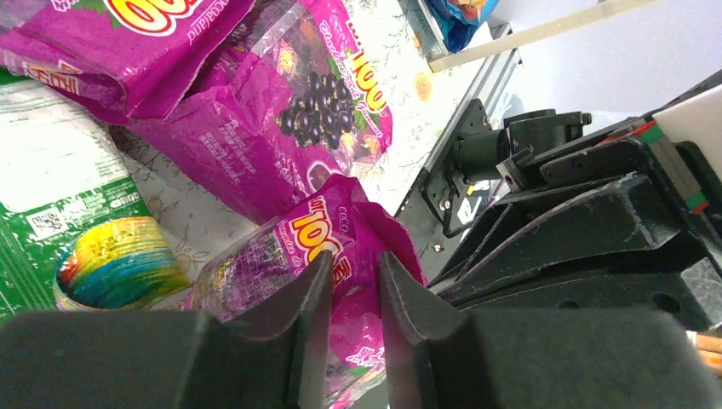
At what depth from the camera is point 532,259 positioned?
5.53 inches

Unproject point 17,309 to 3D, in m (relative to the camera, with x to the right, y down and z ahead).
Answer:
(-0.154, 0.045, 0.161)

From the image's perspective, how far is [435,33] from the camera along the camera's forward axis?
0.420 meters

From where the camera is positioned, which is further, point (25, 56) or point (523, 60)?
point (523, 60)

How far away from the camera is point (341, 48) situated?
0.248 m

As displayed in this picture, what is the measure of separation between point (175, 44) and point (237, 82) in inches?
1.28

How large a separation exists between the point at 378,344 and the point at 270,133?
0.394 ft

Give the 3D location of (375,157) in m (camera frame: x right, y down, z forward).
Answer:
(0.010, -0.040, 0.290)

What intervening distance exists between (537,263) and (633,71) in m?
0.651

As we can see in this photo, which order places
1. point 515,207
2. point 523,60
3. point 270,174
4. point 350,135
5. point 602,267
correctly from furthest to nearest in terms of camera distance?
point 523,60
point 350,135
point 270,174
point 515,207
point 602,267

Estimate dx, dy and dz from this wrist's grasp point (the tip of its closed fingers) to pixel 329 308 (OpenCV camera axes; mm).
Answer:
(-10, 18, -14)

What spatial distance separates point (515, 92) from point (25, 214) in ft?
2.216

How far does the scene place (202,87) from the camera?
18.9 cm

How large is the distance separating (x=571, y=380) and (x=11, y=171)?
0.222 meters

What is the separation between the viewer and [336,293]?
144 millimetres

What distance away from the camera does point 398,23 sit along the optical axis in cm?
41.3

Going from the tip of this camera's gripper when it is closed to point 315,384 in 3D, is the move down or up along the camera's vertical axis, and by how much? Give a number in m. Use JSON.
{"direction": "down", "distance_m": 0.028}

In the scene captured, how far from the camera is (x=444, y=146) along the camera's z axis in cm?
46.6

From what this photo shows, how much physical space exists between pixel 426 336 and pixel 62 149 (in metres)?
0.201

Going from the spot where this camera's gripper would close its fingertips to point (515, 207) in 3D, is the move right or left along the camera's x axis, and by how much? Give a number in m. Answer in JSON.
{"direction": "right", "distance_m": 0.076}

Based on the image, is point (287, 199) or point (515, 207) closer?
point (515, 207)

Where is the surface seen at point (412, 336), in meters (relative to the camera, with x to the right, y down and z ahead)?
(0.009, 0.023, 0.065)

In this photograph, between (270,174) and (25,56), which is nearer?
(25,56)

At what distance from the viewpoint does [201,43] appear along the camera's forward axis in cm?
19.4

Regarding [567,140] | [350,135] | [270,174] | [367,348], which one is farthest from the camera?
[567,140]

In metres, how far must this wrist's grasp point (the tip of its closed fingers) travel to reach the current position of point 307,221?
0.027

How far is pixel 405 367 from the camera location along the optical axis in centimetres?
7.7
